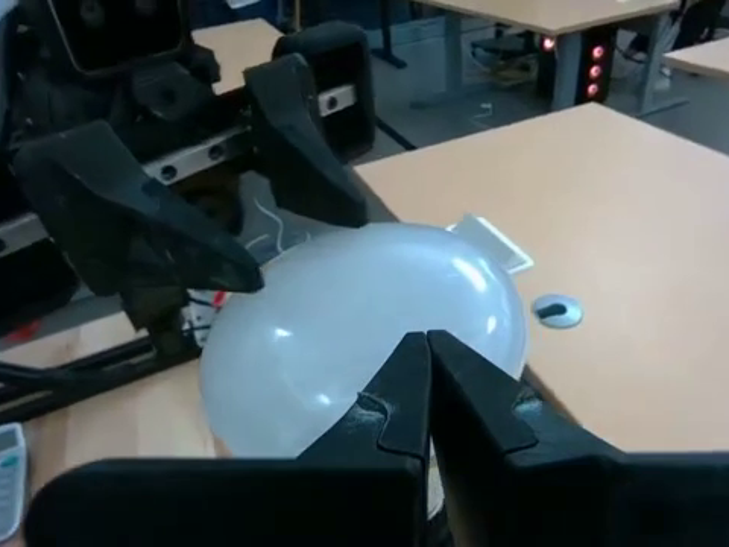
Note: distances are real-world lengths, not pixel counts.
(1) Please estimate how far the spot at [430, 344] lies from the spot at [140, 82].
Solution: 0.163 m
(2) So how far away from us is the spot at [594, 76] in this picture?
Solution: 2.796 m
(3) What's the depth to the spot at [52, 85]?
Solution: 0.196 m
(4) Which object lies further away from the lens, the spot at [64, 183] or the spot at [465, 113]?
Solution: the spot at [465, 113]
